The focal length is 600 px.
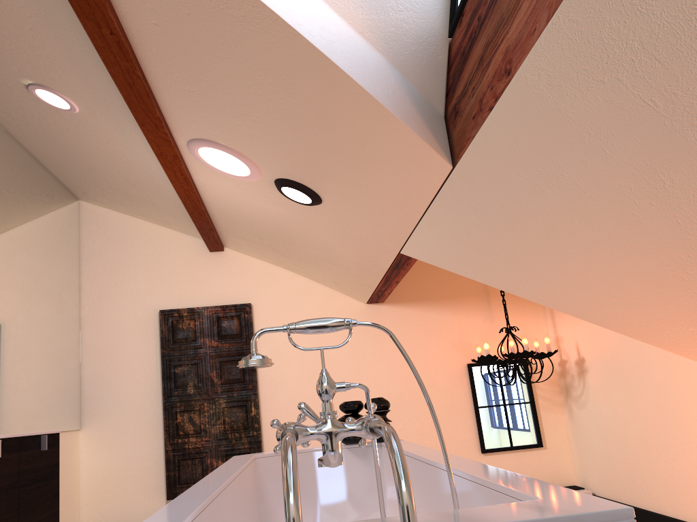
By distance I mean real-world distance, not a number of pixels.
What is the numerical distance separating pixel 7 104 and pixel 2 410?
1.53 m

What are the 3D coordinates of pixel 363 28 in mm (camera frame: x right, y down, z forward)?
(46, -768, 1805)

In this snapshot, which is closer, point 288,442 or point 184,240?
point 288,442

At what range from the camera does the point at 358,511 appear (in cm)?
275

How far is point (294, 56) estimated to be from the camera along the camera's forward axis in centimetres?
175

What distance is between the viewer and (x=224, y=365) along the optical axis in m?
4.22

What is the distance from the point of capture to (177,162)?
2.86 m

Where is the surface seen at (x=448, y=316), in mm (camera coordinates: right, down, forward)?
(743, 234, 4495)

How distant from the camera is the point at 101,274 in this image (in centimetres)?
436

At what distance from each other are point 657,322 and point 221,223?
2793mm

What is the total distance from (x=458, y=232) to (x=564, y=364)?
245 centimetres

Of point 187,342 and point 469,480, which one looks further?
point 187,342

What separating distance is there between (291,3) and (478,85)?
1.84 ft

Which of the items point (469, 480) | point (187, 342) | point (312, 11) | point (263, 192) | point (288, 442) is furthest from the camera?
point (187, 342)

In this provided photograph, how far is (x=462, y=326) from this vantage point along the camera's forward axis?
4484 mm

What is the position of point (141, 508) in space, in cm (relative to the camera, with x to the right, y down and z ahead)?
(-139, 150, 405)

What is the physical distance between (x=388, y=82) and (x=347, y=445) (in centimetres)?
174

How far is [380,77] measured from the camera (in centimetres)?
182

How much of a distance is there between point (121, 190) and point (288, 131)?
2068mm

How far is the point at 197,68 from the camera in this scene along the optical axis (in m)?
2.03

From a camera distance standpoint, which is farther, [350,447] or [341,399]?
[341,399]

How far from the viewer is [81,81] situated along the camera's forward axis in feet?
8.02

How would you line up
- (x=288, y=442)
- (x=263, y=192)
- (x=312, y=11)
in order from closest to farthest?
1. (x=288, y=442)
2. (x=312, y=11)
3. (x=263, y=192)
